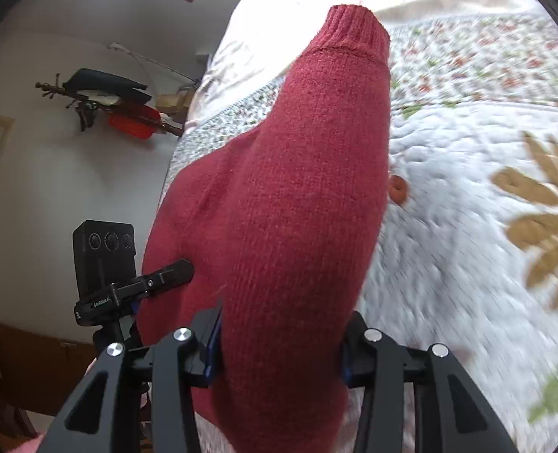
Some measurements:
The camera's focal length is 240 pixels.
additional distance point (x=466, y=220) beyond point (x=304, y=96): 1.3 inches
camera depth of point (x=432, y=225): 5.7 inches
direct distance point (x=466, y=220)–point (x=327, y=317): 5.1 inches
